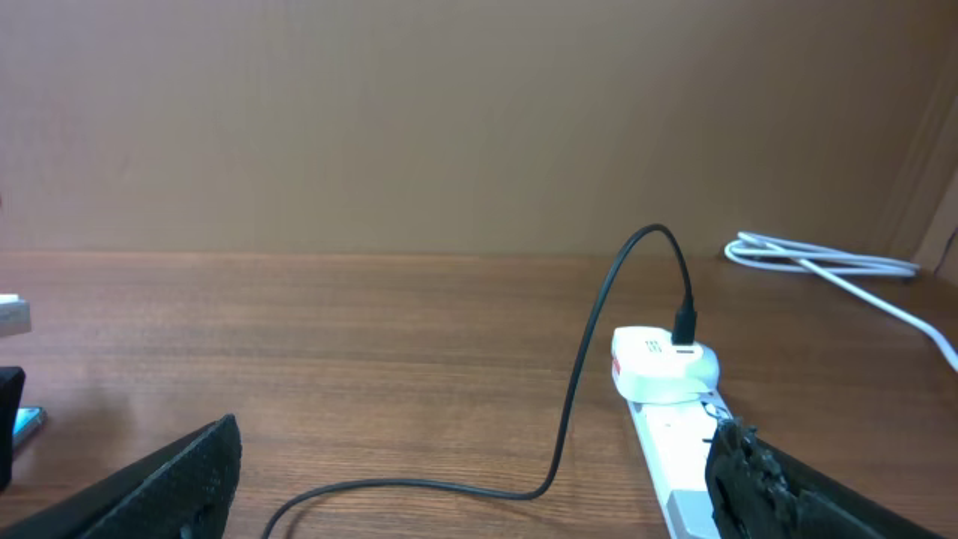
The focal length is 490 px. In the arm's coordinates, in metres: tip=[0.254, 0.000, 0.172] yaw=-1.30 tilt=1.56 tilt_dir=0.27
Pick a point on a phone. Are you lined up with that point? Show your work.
Phone: at (32, 416)
Spot straight below the gripper: below the picture
Gap right in the picture ≈ -0.322 m
Gap up in the picture ≈ 0.196 m
Picture right, in the arm's axes = (cos(yaw), sin(yaw)) = (cos(-1.30), sin(-1.30)) = (0.267, -0.964)
Picture up, in the arm's axes = (-sin(yaw), cos(yaw)) = (0.964, 0.267)
Move = gap right × picture right + gap up × picture up = -0.322 × (0.267, -0.964) + 0.196 × (0.964, 0.267) = (0.103, 0.363) m
New position = tip + move = (0.254, 0.000) + (0.103, 0.363) = (0.357, 0.363) m
Length of the move = √(0.103² + 0.363²) = 0.377 m
Lined up (within 0.02 m)? 0.377 ≥ 0.02, so no
